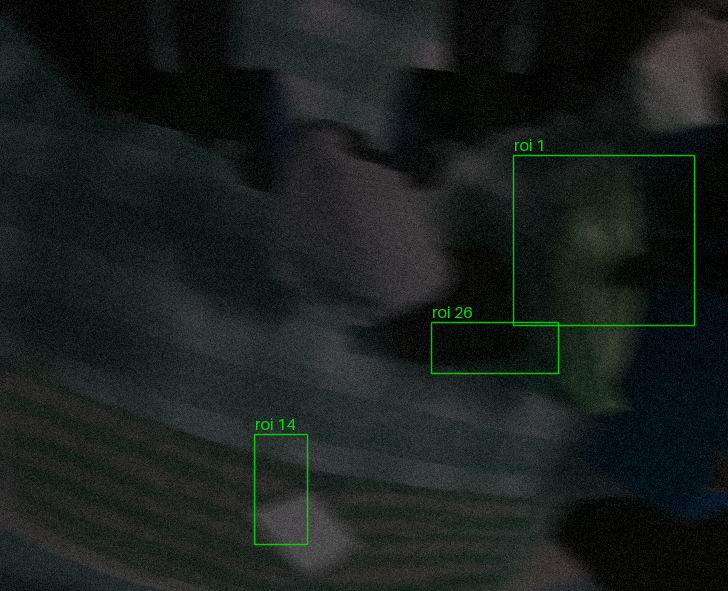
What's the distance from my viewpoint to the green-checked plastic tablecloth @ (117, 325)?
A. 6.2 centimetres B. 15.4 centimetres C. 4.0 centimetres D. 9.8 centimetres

B.

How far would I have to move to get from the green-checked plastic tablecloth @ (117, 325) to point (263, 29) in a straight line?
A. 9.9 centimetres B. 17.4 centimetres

B.

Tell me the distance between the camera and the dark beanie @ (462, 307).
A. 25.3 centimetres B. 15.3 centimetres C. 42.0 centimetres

B.

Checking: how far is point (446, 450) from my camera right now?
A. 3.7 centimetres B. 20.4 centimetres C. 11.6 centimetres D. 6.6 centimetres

B.

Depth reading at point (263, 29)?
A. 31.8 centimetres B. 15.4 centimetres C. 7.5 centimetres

B.

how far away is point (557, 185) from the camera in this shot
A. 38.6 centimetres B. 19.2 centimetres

B.

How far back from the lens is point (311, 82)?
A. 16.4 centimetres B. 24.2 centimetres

A.

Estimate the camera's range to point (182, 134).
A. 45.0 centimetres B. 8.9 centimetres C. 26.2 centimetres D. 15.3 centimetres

D.

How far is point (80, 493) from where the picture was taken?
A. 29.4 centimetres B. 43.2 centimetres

B.

